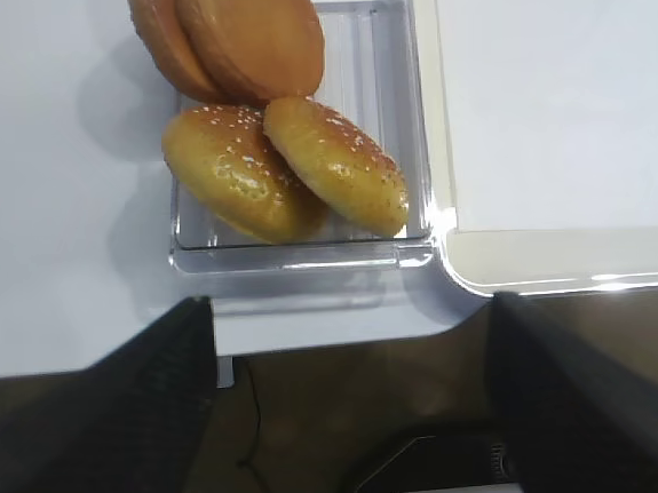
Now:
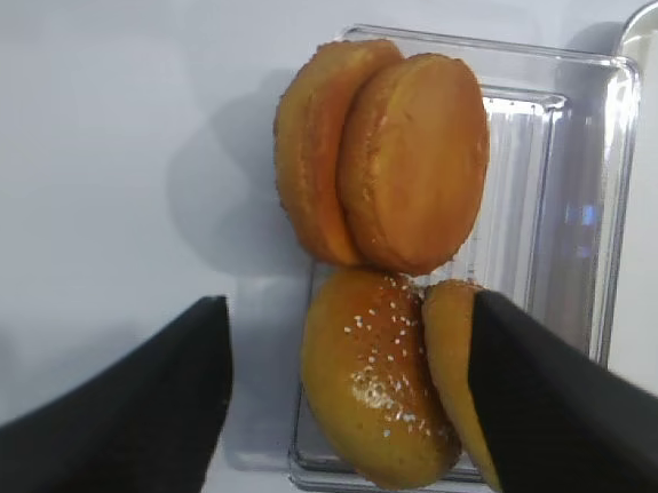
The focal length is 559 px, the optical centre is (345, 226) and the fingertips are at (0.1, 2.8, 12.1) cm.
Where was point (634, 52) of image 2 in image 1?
out of view
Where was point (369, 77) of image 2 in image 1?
out of view
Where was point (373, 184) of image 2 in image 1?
out of view
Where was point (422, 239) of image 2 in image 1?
[262, 68]
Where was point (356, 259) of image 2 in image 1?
[210, 85]
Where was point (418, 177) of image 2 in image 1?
[245, 12]
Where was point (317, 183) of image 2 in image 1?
[156, 2]
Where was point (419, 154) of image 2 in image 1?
out of view
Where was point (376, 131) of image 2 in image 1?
out of view
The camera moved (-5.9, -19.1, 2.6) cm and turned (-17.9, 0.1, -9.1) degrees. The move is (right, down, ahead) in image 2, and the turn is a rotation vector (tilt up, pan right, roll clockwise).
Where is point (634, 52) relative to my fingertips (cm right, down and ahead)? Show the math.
Same point in image 1: out of view, so can't triangulate
Depth ≈ 29.6 cm
Right of the camera ≈ 15.1 cm
Down from the camera ≈ -9.1 cm
From the fingertips = (right, down, depth) − fingertips = (15.1, -9.1, 29.6) − (0.1, 2.8, 12.1) = (15.0, -11.9, 17.5) cm
Between the fingers? no
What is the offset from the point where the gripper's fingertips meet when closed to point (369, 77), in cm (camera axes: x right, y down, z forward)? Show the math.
Same point in image 1: out of view, so can't triangulate
Depth ≈ 22.3 cm
Right of the camera = (x − centre x) × depth / focal length = (369 − 345) × 22.3 / 559 = 1.0 cm
Down from the camera = (y − centre y) × depth / focal length = (77 − 226) × 22.3 / 559 = -5.9 cm
From the fingertips = (right, down, depth) − fingertips = (1.0, -5.9, 22.3) − (0.1, 2.8, 12.1) = (0.9, -8.7, 10.2) cm
Between the fingers? no
